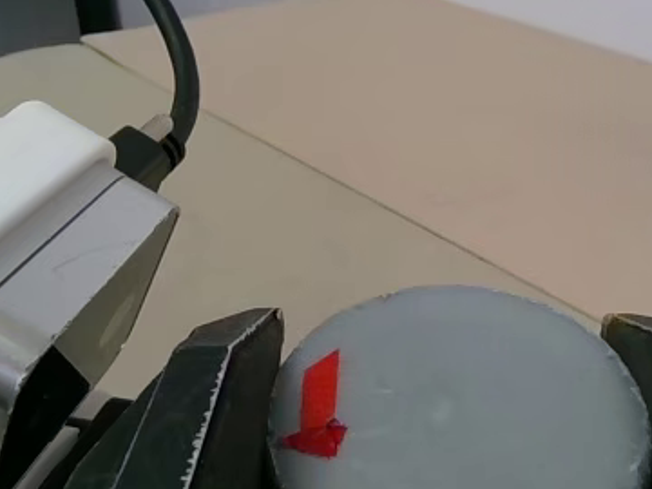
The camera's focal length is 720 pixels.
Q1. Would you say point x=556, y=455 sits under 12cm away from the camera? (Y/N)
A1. Y

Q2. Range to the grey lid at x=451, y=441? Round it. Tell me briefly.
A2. Looks like 8cm.

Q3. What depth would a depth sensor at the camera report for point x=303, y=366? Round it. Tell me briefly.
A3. The camera is 9cm from point x=303, y=366.

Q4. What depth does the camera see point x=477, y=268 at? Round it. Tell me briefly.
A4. Somewhere near 38cm.

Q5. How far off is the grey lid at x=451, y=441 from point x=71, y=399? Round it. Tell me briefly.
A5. 6cm or so.

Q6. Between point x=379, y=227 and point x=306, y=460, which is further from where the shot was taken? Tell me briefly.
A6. It would be point x=379, y=227.

